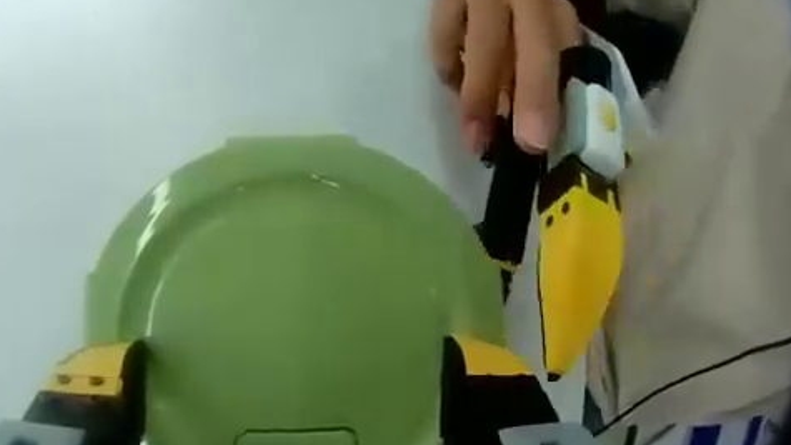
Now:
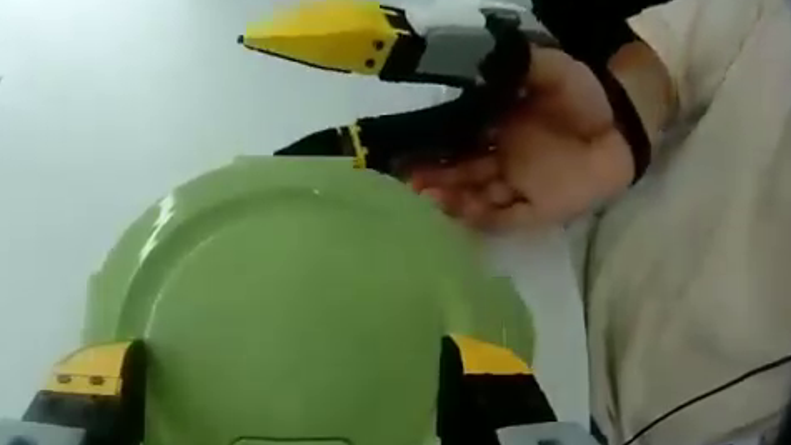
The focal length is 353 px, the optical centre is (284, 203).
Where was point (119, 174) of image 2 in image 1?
[110, 156]
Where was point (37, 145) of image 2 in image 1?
[26, 129]
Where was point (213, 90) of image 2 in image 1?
[205, 60]
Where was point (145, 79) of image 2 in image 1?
[133, 50]
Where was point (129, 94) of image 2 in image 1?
[117, 67]
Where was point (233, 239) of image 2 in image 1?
[228, 246]
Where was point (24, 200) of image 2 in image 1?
[17, 188]
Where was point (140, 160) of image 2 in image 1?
[132, 140]
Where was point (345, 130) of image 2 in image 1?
moved
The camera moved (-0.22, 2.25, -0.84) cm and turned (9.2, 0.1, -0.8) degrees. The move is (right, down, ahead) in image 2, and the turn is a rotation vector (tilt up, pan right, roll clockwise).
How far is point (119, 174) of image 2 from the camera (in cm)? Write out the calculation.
Same point in image 1: (110, 156)
Lens distortion: too large to triangulate
Depth ≈ 23.5 cm
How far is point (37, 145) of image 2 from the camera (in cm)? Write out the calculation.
Same point in image 1: (26, 129)
Lens distortion: too large to triangulate
Depth ≈ 25.0 cm
